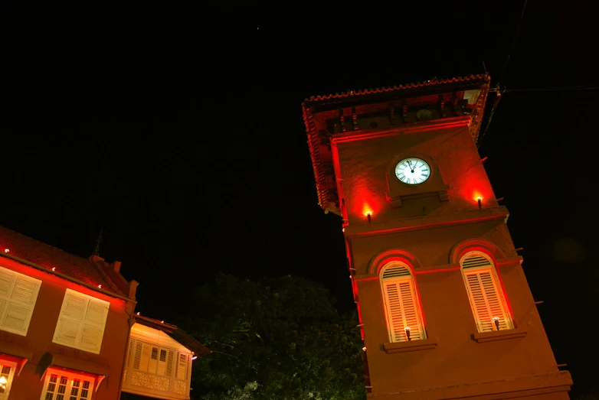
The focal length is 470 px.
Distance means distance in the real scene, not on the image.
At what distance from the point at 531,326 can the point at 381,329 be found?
11.2ft

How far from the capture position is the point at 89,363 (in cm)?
1698

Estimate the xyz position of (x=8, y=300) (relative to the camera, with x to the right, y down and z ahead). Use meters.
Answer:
(-9.89, 3.42, 15.97)

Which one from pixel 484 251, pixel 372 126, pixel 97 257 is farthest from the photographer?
pixel 97 257

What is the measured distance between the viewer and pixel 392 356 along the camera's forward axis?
1081cm

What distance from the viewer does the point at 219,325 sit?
25.5 m

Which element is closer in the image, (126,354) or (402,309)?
(402,309)

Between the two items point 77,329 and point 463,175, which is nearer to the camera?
point 463,175

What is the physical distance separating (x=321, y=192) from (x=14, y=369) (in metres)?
12.1

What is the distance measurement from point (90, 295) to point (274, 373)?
10112 millimetres

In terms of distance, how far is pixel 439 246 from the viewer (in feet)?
40.2

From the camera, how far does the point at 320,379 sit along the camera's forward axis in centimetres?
2420

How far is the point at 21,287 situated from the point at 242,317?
11959 mm

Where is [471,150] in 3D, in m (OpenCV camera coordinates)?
(5.09, -1.47, 13.89)

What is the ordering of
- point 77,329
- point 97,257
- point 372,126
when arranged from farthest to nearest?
point 97,257 > point 77,329 > point 372,126

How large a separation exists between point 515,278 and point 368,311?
12.2 ft

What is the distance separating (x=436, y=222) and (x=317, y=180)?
6328 mm

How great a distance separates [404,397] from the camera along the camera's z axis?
10.2m

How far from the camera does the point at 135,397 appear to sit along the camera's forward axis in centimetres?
1908

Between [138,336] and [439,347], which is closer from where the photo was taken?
[439,347]

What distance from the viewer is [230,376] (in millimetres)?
24281

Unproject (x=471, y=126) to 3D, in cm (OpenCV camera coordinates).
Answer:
(570, -244, 1555)

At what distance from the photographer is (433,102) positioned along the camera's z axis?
14.7 meters
